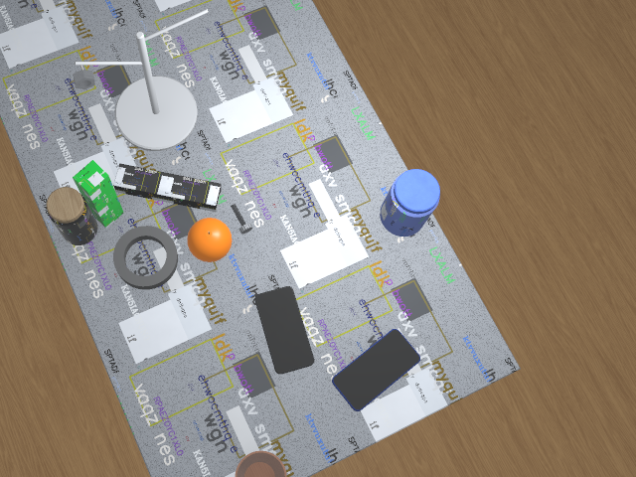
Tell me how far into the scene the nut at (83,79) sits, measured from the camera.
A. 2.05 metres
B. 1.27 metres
B.
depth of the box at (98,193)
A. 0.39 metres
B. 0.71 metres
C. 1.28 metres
C.
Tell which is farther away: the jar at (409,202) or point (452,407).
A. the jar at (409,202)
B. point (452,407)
B.
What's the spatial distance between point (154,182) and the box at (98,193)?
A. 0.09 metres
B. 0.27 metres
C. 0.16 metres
C.
